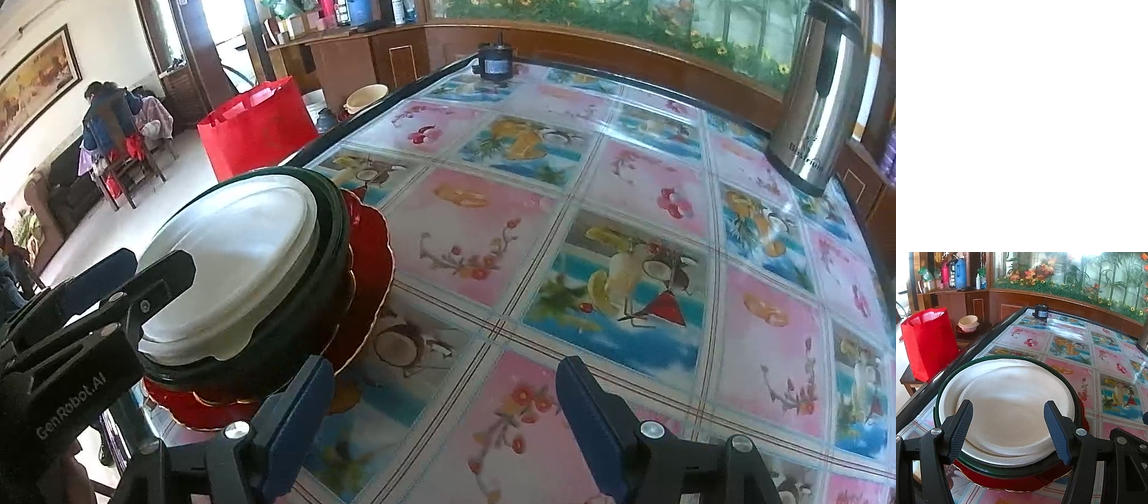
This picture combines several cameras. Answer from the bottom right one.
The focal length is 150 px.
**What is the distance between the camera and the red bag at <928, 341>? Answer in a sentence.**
I'd say 19.1 inches.

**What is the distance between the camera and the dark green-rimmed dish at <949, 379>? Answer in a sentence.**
I'd say 6.6 inches.

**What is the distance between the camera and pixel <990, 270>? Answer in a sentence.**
I'd say 44.1 inches.

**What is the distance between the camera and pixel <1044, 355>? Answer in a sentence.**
I'd say 14.6 inches.

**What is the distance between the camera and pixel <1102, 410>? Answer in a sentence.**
I'd say 10.0 inches.

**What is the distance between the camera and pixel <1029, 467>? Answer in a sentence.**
I'd say 4.3 inches.

